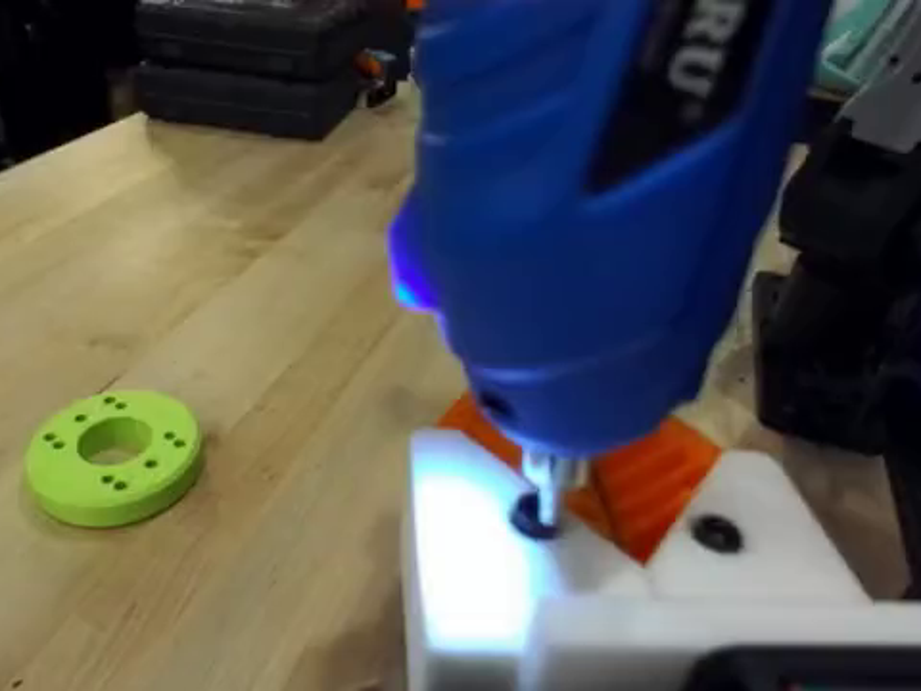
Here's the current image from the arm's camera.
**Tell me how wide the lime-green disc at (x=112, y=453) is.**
8.6cm.

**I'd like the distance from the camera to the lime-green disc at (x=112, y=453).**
38.5cm.

